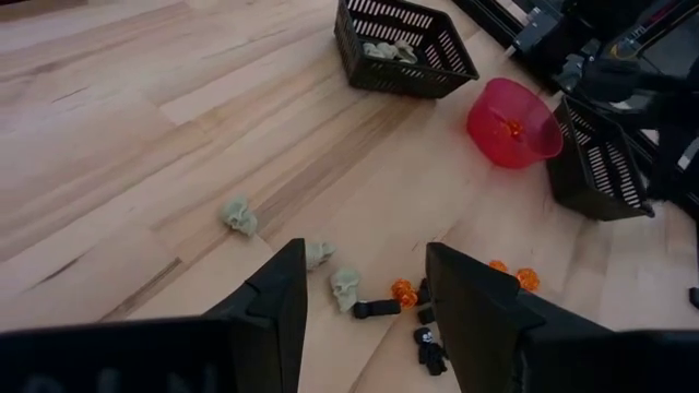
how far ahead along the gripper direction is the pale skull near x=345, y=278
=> 5.1 inches
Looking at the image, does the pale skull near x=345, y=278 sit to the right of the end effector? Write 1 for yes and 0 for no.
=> 0
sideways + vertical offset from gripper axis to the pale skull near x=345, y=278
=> 0.6 inches to the left, then 3.5 inches down
